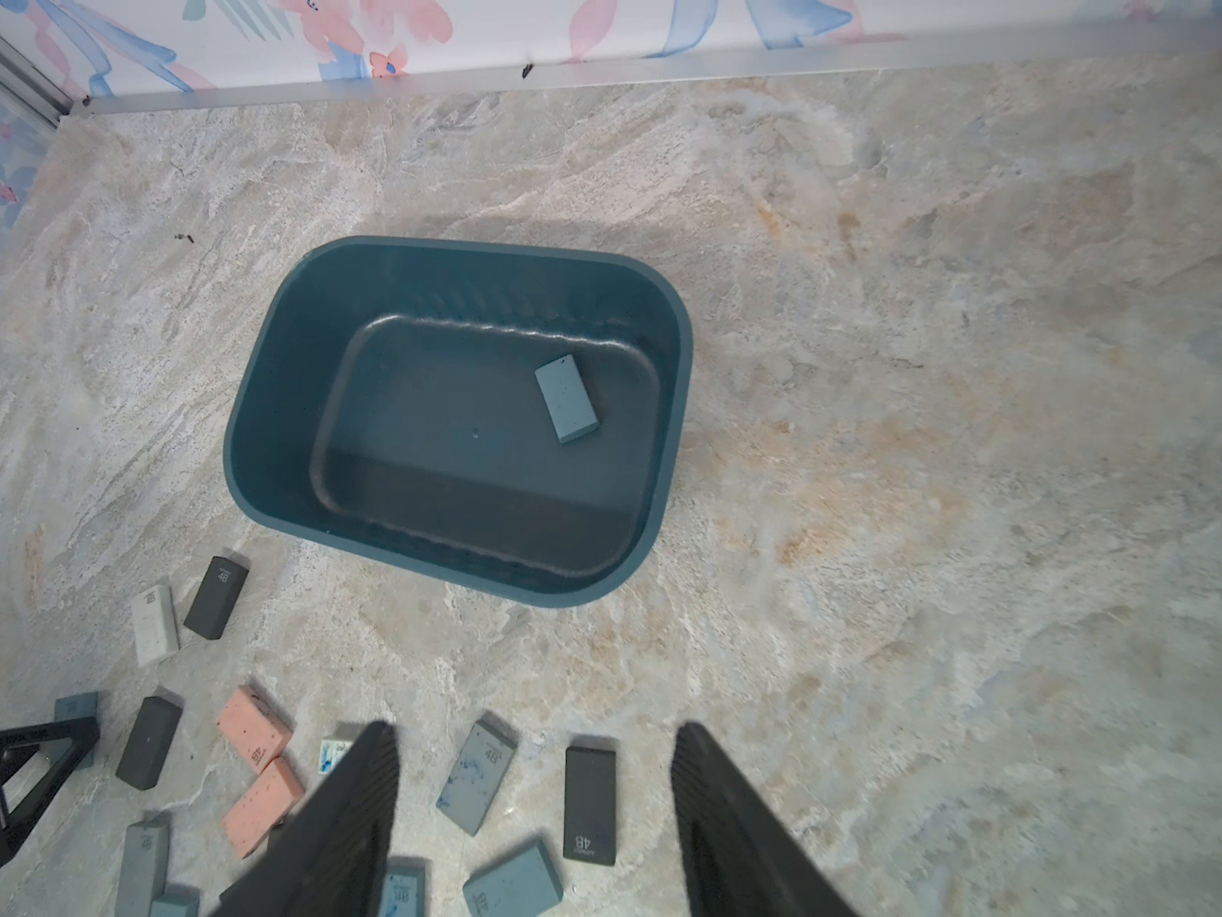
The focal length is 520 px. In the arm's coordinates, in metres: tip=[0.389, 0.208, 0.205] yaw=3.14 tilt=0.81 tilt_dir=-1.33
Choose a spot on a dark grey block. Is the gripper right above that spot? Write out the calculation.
Dark grey block: at (476, 775)
Going straight down, the gripper lands at: (628, 683)
Gap right in the picture ≈ -0.079 m
Gap up in the picture ≈ -0.042 m
Picture right, in the arm's axes = (cos(yaw), sin(yaw)) = (cos(3.14), sin(3.14)) = (-1.000, 0.002)
Picture up, in the arm's axes = (-sin(yaw), cos(yaw)) = (-0.002, -1.000)
Move = gap right × picture right + gap up × picture up = -0.079 × (-1.000, 0.002) + (-0.042) × (-0.002, -1.000) = (0.079, 0.042) m
Goal = tip + move = (0.389, 0.208) + (0.079, 0.042) = (0.468, 0.250) m
Length of the move = √(0.079² + 0.042²) = 0.089 m
Lined up (within 0.02 m)? 0.089 ≥ 0.02, so no
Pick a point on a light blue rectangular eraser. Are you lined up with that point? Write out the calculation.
Light blue rectangular eraser: at (573, 418)
Going straight down, the gripper lands at: (628, 683)
Gap right in the picture ≈ -0.024 m
Gap up in the picture ≈ 0.133 m
Picture right, in the arm's axes = (cos(yaw), sin(yaw)) = (cos(3.14), sin(3.14)) = (-1.000, 0.002)
Picture up, in the arm's axes = (-sin(yaw), cos(yaw)) = (-0.002, -1.000)
Move = gap right × picture right + gap up × picture up = -0.024 × (-1.000, 0.002) + 0.133 × (-0.002, -1.000) = (0.024, -0.133) m
Goal = tip + move = (0.389, 0.208) + (0.024, -0.133) = (0.413, 0.075) m
Length of the move = √(0.024² + (-0.133)²) = 0.135 m
Lined up (within 0.02 m)? 0.135 ≥ 0.02, so no
